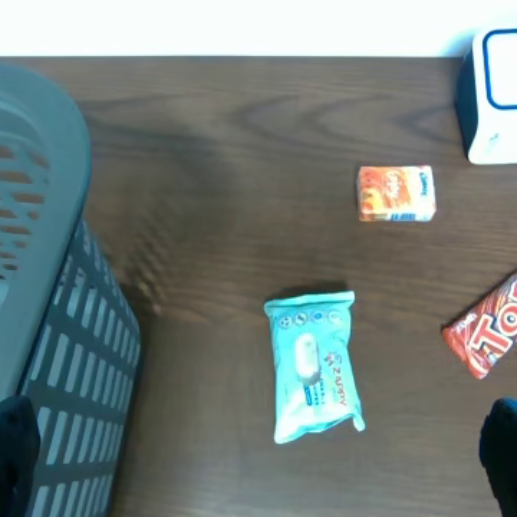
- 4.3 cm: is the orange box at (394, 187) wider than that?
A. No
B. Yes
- B.
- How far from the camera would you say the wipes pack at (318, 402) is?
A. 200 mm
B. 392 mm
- B.
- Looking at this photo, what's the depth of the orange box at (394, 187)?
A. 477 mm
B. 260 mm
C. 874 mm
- A.
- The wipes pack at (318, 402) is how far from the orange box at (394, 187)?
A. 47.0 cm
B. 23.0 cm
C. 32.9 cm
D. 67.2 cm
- B.
